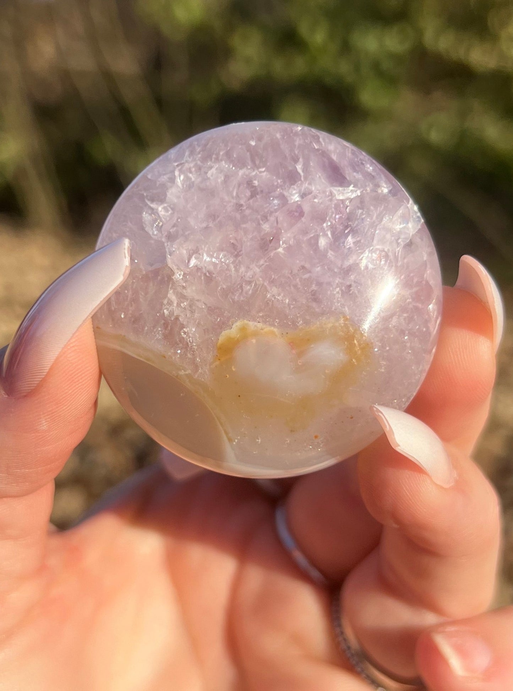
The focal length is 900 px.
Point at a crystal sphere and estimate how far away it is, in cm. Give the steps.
Pixel: (268, 299)
Edge pixels: (229, 473), (307, 128)
Apparent size = sqrt((307 - 229)^2 + (473 - 128)^2) = 354 px
Real size ≈ 4.4 cm
Distance from the camera = focal length * real size / apparent size = 900 * 4.4 / 354 = 11.2 cm
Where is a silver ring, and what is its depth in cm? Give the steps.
Pixel: (295, 548)
Edge pixels: (274, 509), (322, 586)
Apparent size = sqrt((322 - 274)^2 + (586 - 509)^2) = 91 px
Real size ≈ 1.5 cm
Distance from the camera = focal length * real size / apparent size = 900 * 1.5 / 91 = 14.8 cm
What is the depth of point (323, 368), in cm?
11.2
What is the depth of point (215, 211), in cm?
11.1
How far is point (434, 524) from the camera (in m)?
0.121
